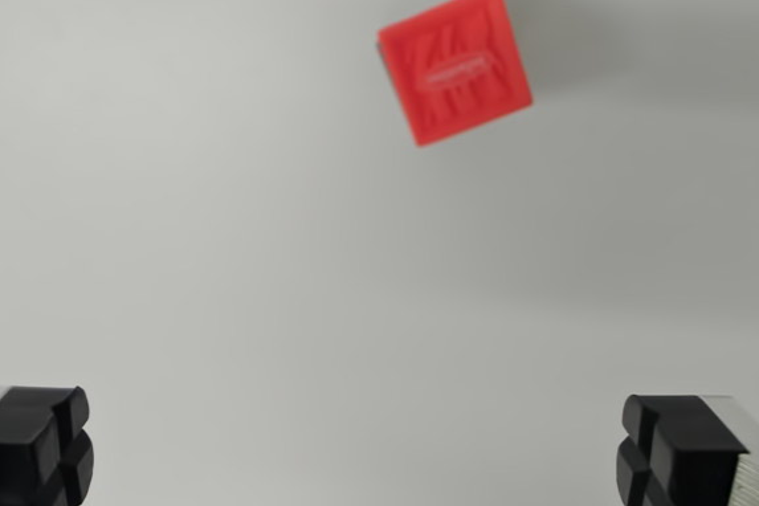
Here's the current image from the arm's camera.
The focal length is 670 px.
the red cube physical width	5.4 cm
